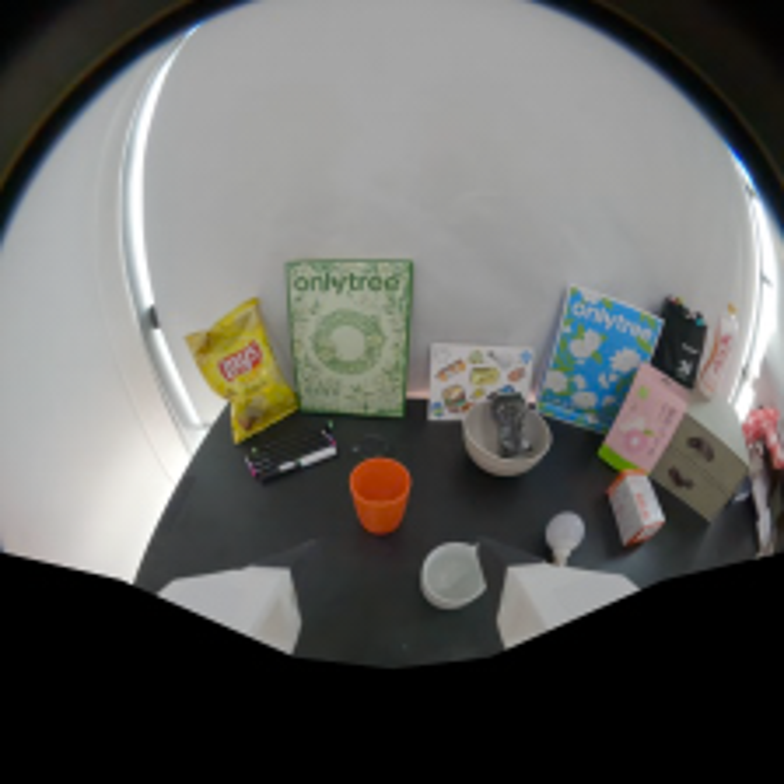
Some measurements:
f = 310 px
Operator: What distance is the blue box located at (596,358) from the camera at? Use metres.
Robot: 0.478
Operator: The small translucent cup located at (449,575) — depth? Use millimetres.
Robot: 324
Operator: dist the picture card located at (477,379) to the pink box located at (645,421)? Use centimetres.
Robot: 34.5
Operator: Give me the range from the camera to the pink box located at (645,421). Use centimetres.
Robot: 40.8
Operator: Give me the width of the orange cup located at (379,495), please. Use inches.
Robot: 2.8
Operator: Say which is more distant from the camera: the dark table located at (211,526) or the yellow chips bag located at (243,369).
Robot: yellow chips bag
